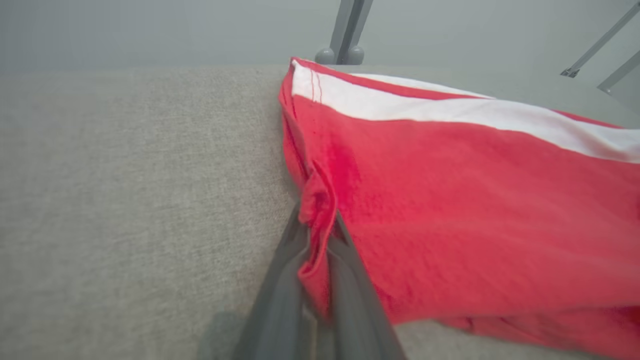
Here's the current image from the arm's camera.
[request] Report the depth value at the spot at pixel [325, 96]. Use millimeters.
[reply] Approximately 152 millimeters.
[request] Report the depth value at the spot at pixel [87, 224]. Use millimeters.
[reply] Approximately 84 millimeters.
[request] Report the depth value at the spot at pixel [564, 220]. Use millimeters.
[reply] Approximately 122 millimeters.
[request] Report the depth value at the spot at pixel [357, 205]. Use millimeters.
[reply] Approximately 107 millimeters.
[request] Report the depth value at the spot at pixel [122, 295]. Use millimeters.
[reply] Approximately 74 millimeters.
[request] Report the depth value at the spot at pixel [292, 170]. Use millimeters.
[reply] Approximately 112 millimeters.
